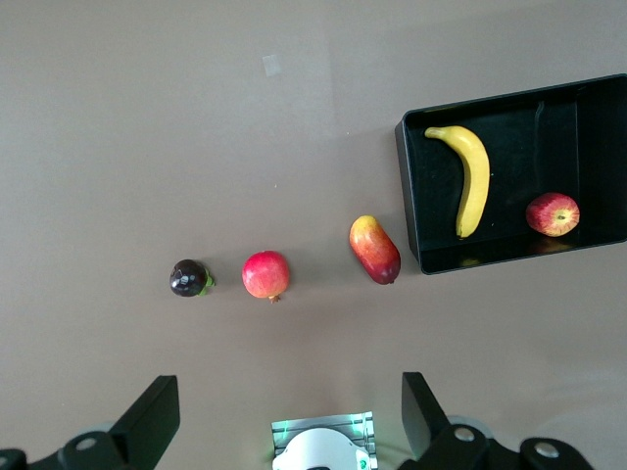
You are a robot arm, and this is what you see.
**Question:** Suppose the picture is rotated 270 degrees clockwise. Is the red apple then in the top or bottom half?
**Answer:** top

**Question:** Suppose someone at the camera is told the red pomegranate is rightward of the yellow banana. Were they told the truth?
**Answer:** no

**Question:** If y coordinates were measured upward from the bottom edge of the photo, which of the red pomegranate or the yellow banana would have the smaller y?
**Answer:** the red pomegranate

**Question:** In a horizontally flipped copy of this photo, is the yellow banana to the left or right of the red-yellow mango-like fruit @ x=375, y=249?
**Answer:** left

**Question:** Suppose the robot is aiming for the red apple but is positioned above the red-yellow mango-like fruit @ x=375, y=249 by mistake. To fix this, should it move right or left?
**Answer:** right

